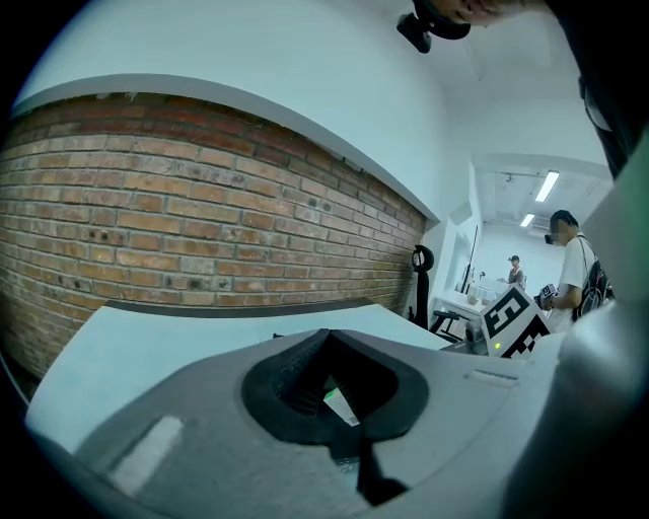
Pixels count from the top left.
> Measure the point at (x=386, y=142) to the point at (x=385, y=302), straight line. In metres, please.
Roughly 1.009 metres
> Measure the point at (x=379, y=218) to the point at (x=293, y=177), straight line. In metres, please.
Roughly 0.534 metres
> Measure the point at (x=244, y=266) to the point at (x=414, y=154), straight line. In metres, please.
Roughly 1.019 metres
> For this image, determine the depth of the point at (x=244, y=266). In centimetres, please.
Roughly 49.2 centimetres
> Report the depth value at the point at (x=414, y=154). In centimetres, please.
Roughly 70.6 centimetres
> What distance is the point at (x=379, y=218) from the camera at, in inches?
Roughly 32.9 inches
